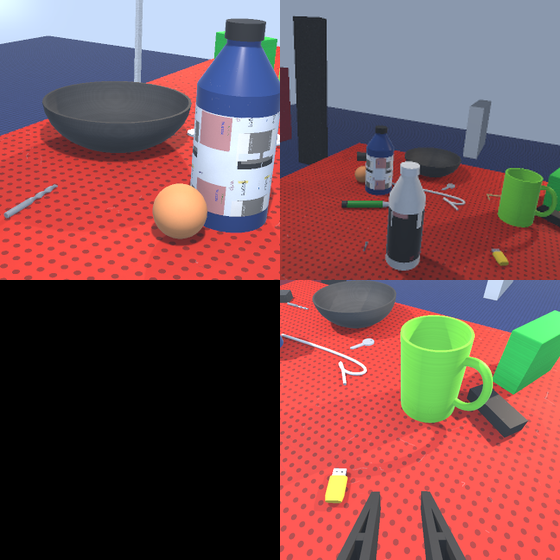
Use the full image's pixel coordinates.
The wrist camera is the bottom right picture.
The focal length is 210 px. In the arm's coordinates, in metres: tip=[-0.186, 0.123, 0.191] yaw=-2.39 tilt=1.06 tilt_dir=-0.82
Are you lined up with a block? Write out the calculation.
Block: at (499, 412)
Where the gripper would land, going straight down: (401, 550)
Gap right in the picture ≈ 0.125 m
Gap up in the picture ≈ 0.144 m
Picture right, in the arm's axes = (cos(yaw), sin(yaw)) = (cos(-2.39), sin(-2.39)) = (-0.731, -0.683)
Picture up, in the arm's axes = (-sin(yaw), cos(yaw)) = (0.683, -0.731)
Move = gap right × picture right + gap up × picture up = 0.125 × (-0.731, -0.683) + 0.144 × (0.683, -0.731) = (0.007, -0.191) m
Target = tip + move = (-0.186, 0.123) + (0.007, -0.191) = (-0.179, -0.068) m
Distance to move = √(0.007² + (-0.191)²) = 0.191 m
Lined up (within 0.02 m)? 0.191 ≥ 0.02, so no
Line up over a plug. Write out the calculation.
Plug: at (337, 486)
Where the gripper would land, going straight down: (401, 550)
Gap right in the picture ≈ -0.065 m
Gap up in the picture ≈ 0.055 m
Picture right, in the arm's axes = (cos(yaw), sin(yaw)) = (cos(-2.39), sin(-2.39)) = (-0.731, -0.683)
Picture up, in the arm's axes = (-sin(yaw), cos(yaw)) = (0.683, -0.731)
Move = gap right × picture right + gap up × picture up = -0.065 × (-0.731, -0.683) + 0.055 × (0.683, -0.731) = (0.085, 0.004) m
Target = tip + move = (-0.186, 0.123) + (0.085, 0.004) = (-0.101, 0.127) m
Distance to move = √(0.085² + 0.004²) = 0.085 m
Already lined up (within 0.02 m)? 0.085 ≥ 0.02, so no
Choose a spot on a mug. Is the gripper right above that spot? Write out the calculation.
Mug: at (436, 369)
Where the gripper would land, going straight down: (401, 550)
Gap right in the picture ≈ 0.038 m
Gap up in the picture ≈ 0.145 m
Picture right, in the arm's axes = (cos(yaw), sin(yaw)) = (cos(-2.39), sin(-2.39)) = (-0.731, -0.683)
Picture up, in the arm's axes = (-sin(yaw), cos(yaw)) = (0.683, -0.731)
Move = gap right × picture right + gap up × picture up = 0.038 × (-0.731, -0.683) + 0.145 × (0.683, -0.731) = (0.071, -0.132) m
Target = tip + move = (-0.186, 0.123) + (0.071, -0.132) = (-0.115, -0.009) m
Distance to move = √(0.071² + (-0.132)²) = 0.150 m
Lined up (within 0.02 m)? 0.150 ≥ 0.02, so no
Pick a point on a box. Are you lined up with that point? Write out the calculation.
Box: at (534, 350)
Where the gripper would land, going straight down: (401, 550)
Gap right in the picture ≈ 0.167 m
Gap up in the picture ≈ 0.200 m
Picture right, in the arm's axes = (cos(yaw), sin(yaw)) = (cos(-2.39), sin(-2.39)) = (-0.731, -0.683)
Picture up, in the arm's axes = (-sin(yaw), cos(yaw)) = (0.683, -0.731)
Move = gap right × picture right + gap up × picture up = 0.167 × (-0.731, -0.683) + 0.200 × (0.683, -0.731) = (0.015, -0.260) m
Target = tip + move = (-0.186, 0.123) + (0.015, -0.260) = (-0.171, -0.137) m
Distance to move = √(0.015² + (-0.260)²) = 0.260 m
Lined up (within 0.02 m)? 0.260 ≥ 0.02, so no
